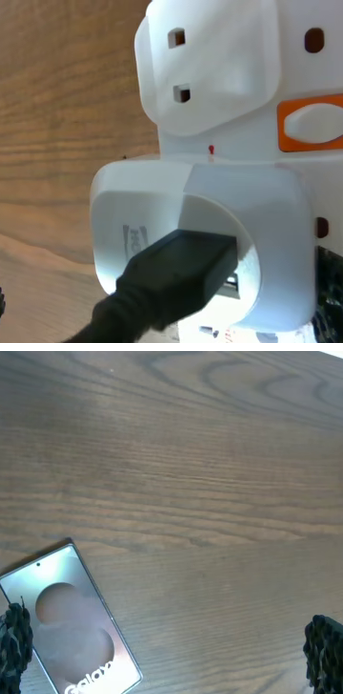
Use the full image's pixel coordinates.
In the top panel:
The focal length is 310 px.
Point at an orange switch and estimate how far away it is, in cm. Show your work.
Position in the image: (319, 122)
Opposite edges: (317, 97), (321, 149)
Span in the image = √((321 − 317)² + (149 − 97)²) = 52 px
Real span ≈ 1.5 cm
Distance = focal length × real span / span in the image = 310 × 1.5 / 52 = 8.9 cm
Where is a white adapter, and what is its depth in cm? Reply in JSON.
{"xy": [283, 234], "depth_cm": 7.0}
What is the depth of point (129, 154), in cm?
15.7
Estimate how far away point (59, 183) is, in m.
0.190
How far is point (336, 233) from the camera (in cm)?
9.2
